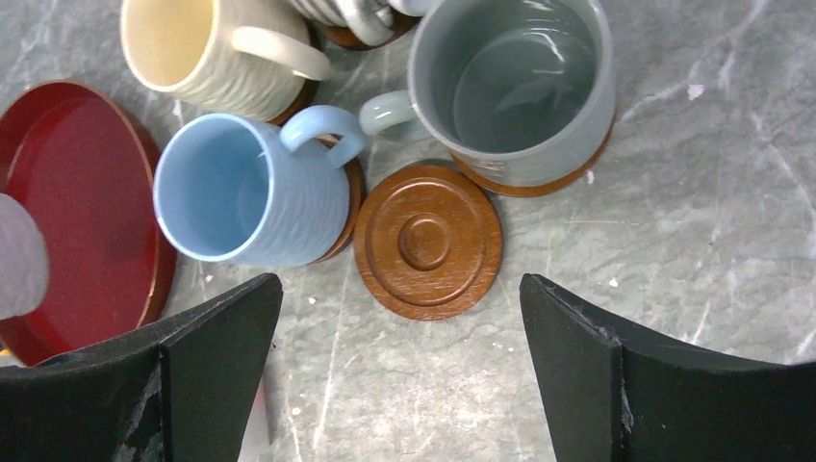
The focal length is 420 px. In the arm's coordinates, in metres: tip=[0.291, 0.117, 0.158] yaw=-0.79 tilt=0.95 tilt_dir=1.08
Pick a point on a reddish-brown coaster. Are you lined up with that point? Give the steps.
Reddish-brown coaster: at (429, 244)
Where the gripper would land, going straight down: (488, 260)
Offset right in the image: about -0.042 m
Offset up in the image: about 0.010 m
Image right, in the arm's axes = (cos(yaw), sin(yaw)) = (cos(-0.79), sin(-0.79)) = (0.704, -0.710)
Image up, in the arm's axes = (-sin(yaw), cos(yaw)) = (0.710, 0.704)
Move = offset right * image right + offset up * image up = -0.042 * (0.704, -0.710) + 0.010 * (0.710, 0.704) = (-0.022, 0.037) m
Goal = tip + move = (0.291, 0.117) + (-0.022, 0.037) = (0.269, 0.154) m
Distance to move = sqrt((-0.022)^2 + 0.037^2) = 0.043 m
Lined up (within 0.02 m)? 0.043 >= 0.02, so no
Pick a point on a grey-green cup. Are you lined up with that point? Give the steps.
Grey-green cup: at (508, 95)
Where the gripper would land, going straight down: (488, 260)
Offset right in the image: about 0.014 m
Offset up in the image: about 0.107 m
Image right, in the arm's axes = (cos(yaw), sin(yaw)) = (cos(-0.79), sin(-0.79)) = (0.704, -0.710)
Image up, in the arm's axes = (-sin(yaw), cos(yaw)) = (0.710, 0.704)
Move = offset right * image right + offset up * image up = 0.014 * (0.704, -0.710) + 0.107 * (0.710, 0.704) = (0.086, 0.065) m
Goal = tip + move = (0.291, 0.117) + (0.086, 0.065) = (0.377, 0.182) m
Distance to move = sqrt(0.086^2 + 0.065^2) = 0.108 m
Lined up (within 0.02 m)? 0.108 >= 0.02, so no
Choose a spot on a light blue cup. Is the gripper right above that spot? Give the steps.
Light blue cup: at (250, 190)
Where the gripper would land, going straight down: (488, 260)
Offset right in the image: about -0.187 m
Offset up in the image: about 0.053 m
Image right, in the arm's axes = (cos(yaw), sin(yaw)) = (cos(-0.79), sin(-0.79)) = (0.704, -0.710)
Image up, in the arm's axes = (-sin(yaw), cos(yaw)) = (0.710, 0.704)
Move = offset right * image right + offset up * image up = -0.187 * (0.704, -0.710) + 0.053 * (0.710, 0.704) = (-0.094, 0.170) m
Goal = tip + move = (0.291, 0.117) + (-0.094, 0.170) = (0.197, 0.287) m
Distance to move = sqrt((-0.094)^2 + 0.170^2) = 0.194 m
Lined up (within 0.02 m)? 0.194 >= 0.02, so no
